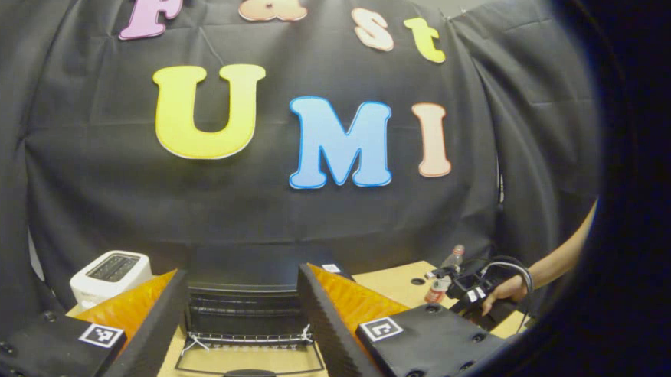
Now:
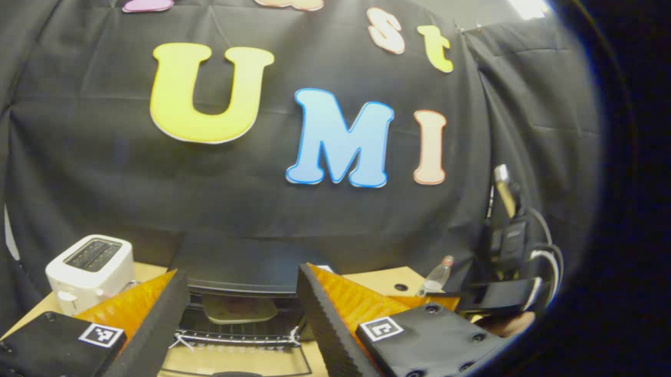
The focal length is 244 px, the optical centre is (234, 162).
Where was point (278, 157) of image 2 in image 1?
[280, 165]
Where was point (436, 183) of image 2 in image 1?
[442, 175]
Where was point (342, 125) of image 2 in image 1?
[339, 129]
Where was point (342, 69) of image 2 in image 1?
[334, 74]
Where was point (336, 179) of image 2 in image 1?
[340, 181]
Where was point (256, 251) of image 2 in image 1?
[266, 256]
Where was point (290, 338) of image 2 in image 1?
[303, 336]
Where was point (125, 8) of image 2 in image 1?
[121, 35]
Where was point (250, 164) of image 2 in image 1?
[254, 175]
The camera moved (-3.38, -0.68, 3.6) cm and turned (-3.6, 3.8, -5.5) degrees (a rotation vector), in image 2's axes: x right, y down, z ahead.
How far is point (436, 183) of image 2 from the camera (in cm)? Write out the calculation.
In image 1: (442, 175)
Lens distortion: too large to triangulate
Estimated depth ≈ 72.0 cm
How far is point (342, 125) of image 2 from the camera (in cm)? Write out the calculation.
In image 1: (339, 129)
Lens distortion: too large to triangulate
Estimated depth ≈ 67.6 cm
